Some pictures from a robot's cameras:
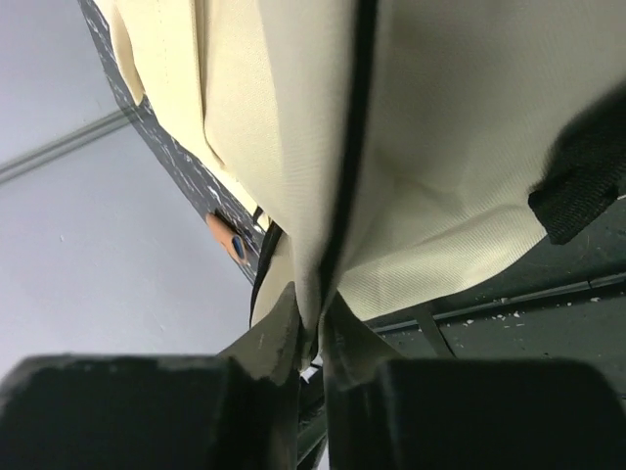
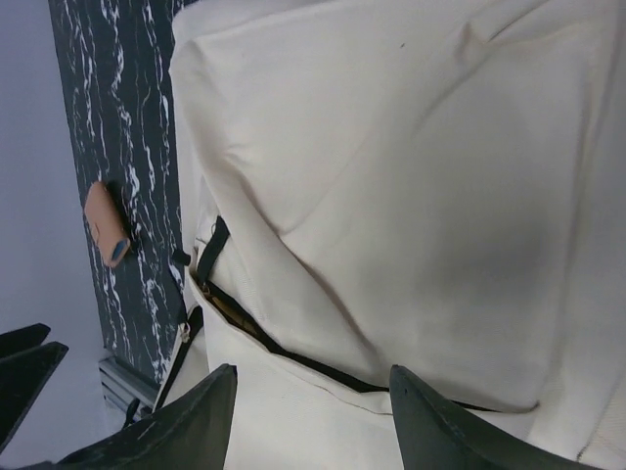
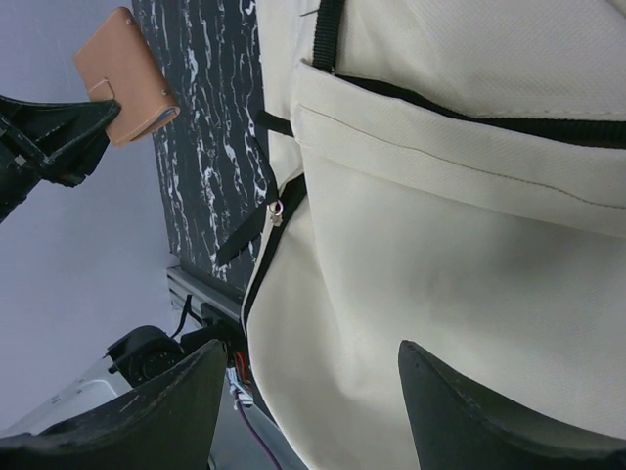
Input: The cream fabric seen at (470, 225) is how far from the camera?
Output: Around 15.0cm.
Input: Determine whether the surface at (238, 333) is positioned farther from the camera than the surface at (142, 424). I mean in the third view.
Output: Yes.
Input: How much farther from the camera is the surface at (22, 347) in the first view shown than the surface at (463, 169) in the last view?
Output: 63.3cm.
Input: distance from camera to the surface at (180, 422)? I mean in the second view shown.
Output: Around 8.8cm.
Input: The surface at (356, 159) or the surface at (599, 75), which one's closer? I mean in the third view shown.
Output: The surface at (599, 75).
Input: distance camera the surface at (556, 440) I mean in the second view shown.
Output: Around 17.4cm.
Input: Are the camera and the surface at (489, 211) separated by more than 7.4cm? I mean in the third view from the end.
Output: Yes.
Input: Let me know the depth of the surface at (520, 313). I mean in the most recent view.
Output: Around 15.3cm.
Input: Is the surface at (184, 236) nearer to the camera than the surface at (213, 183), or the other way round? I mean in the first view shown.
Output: The surface at (213, 183).
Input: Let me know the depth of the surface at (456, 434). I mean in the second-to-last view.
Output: Around 8.1cm.
